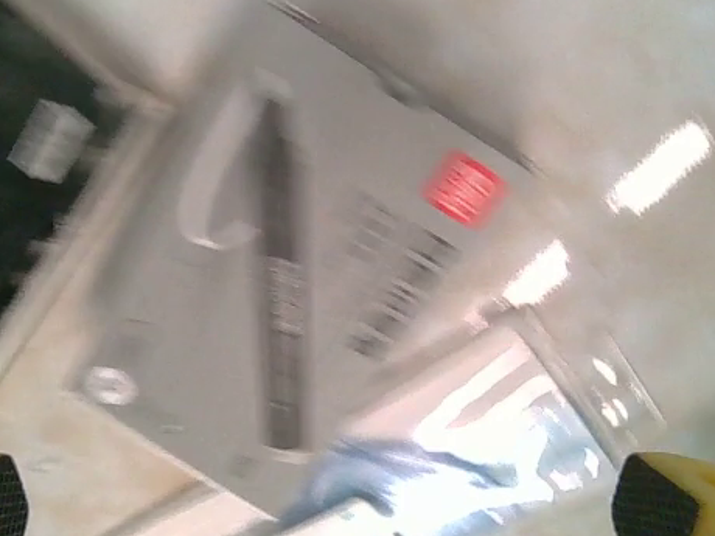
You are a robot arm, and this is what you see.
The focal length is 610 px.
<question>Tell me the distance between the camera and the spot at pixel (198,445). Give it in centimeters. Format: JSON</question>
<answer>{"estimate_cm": 20.5}</answer>
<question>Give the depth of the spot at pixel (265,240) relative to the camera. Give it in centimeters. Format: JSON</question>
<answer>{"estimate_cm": 17.6}</answer>
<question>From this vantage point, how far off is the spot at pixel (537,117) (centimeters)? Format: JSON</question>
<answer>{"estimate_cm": 19.2}</answer>
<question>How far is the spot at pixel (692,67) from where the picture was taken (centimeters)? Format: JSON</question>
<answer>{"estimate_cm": 18.3}</answer>
